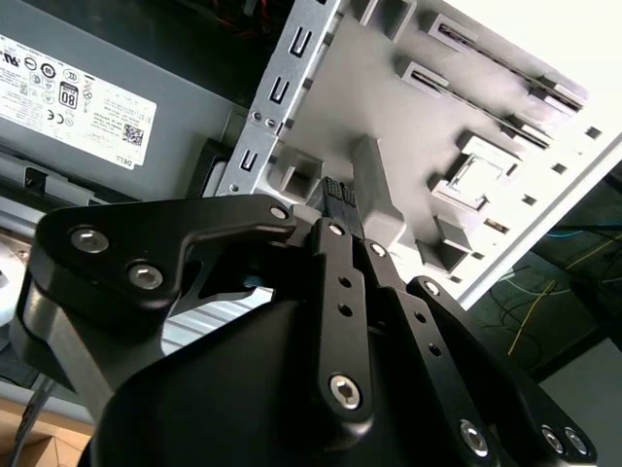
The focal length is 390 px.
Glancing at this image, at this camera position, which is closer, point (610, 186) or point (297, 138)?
point (297, 138)

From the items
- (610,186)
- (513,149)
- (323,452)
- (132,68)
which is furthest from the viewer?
(610,186)

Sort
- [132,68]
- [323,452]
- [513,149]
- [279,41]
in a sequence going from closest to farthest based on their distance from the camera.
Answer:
[323,452] < [279,41] < [132,68] < [513,149]

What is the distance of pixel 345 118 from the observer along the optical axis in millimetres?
346

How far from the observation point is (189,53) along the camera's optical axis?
0.216 metres

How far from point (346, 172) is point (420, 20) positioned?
0.141m

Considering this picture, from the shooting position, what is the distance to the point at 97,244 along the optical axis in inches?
2.91

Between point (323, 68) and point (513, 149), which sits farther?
point (513, 149)

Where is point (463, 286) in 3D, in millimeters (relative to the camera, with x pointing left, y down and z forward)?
(-182, 65, 456)

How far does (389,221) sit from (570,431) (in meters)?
0.164

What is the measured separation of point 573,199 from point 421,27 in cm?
23.6

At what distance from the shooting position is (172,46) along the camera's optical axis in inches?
8.39

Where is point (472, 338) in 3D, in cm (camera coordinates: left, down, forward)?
(-4.4, 2.9, 10.3)

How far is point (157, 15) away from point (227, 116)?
0.115 meters

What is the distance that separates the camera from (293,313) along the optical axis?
0.088 metres

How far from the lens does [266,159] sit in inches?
7.47

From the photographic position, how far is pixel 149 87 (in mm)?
187

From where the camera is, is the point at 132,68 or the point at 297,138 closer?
the point at 132,68

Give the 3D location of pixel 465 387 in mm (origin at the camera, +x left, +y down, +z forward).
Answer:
(-32, 32, 78)

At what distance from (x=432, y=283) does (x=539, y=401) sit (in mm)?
45

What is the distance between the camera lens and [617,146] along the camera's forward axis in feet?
1.158

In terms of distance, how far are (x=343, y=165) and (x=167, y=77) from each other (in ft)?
0.695

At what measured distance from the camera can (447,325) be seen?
11.0cm
